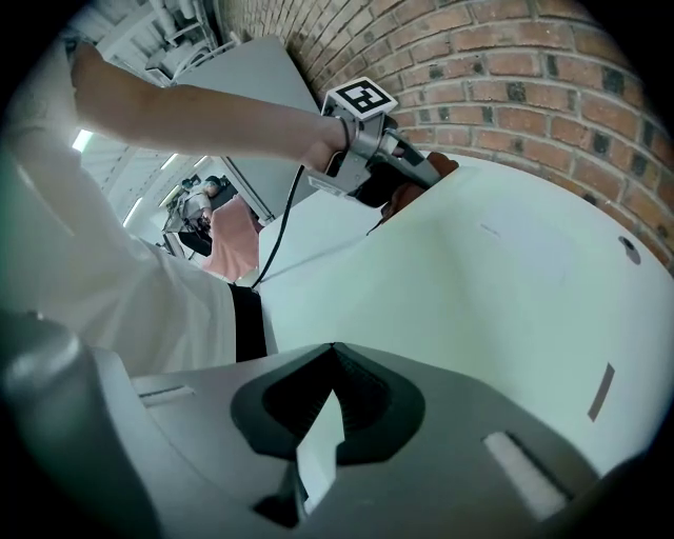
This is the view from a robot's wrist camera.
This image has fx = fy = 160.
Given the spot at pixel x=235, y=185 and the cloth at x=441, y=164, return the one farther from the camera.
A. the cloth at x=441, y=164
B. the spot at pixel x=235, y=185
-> B
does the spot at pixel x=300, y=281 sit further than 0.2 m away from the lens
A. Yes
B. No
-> A
